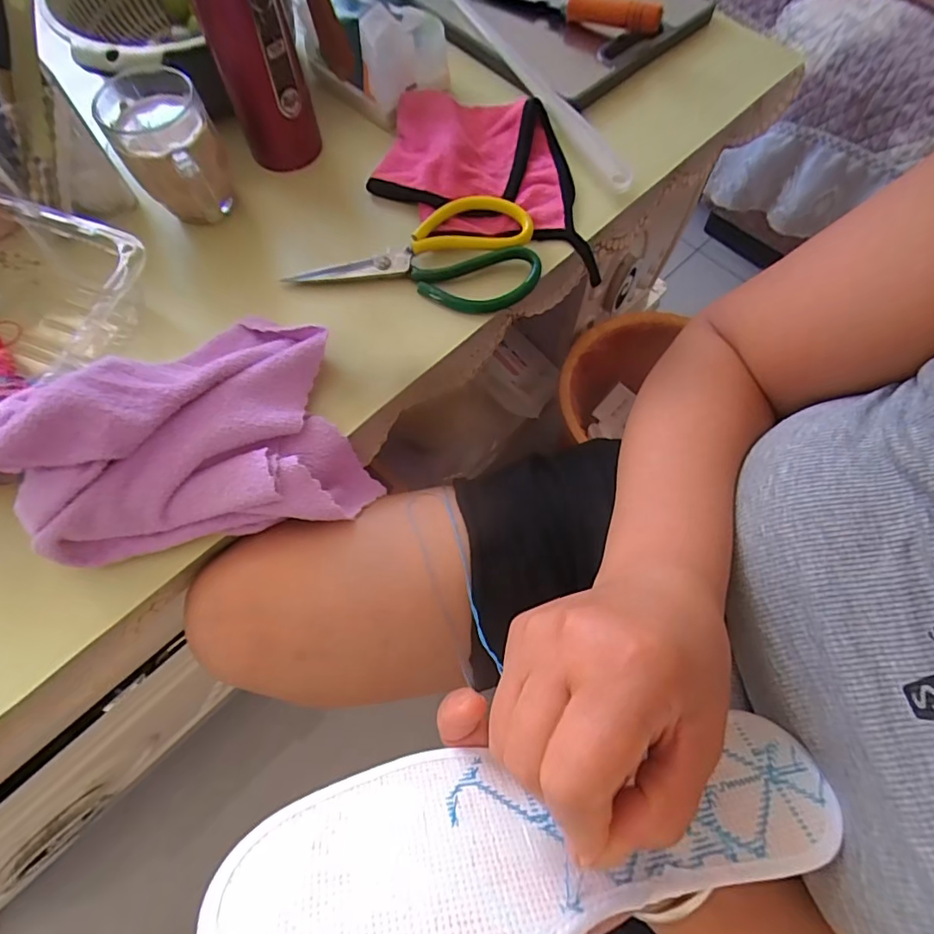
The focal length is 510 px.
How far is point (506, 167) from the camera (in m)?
0.455
